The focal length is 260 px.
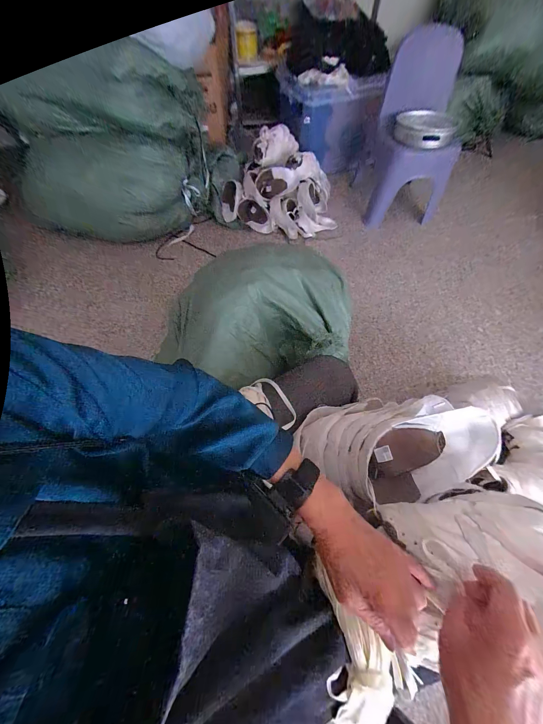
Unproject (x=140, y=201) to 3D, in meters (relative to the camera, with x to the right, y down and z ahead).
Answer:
(-0.635, -0.780, 1.255)

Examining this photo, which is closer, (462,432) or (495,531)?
(495,531)

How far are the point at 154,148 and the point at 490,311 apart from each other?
65.60 inches

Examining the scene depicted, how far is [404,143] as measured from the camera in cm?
117.9

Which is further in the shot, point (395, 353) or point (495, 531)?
point (395, 353)

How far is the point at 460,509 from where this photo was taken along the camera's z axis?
1.163 feet

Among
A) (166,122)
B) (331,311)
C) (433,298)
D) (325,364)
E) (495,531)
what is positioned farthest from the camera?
(166,122)

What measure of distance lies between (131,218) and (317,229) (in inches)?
36.32

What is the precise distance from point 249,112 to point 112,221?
1.186m

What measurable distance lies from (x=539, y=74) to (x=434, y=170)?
3.215ft

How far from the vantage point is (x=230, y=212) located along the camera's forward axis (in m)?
1.392

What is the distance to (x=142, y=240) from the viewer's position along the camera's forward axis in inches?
52.65

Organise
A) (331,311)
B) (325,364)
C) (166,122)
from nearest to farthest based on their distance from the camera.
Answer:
1. (325,364)
2. (331,311)
3. (166,122)

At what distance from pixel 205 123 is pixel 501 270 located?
5.438ft

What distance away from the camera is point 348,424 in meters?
0.451

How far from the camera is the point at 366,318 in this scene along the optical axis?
3.601 ft

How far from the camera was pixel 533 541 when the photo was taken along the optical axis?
12.50 inches

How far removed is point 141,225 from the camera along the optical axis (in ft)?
4.253

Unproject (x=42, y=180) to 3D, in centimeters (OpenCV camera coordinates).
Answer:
(-114.3, -90.7, 129.0)

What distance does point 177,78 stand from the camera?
105.6cm

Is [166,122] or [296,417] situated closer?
[296,417]

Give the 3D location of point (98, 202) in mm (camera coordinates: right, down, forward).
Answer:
(-842, -775, 1259)

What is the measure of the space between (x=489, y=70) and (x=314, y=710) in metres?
2.418
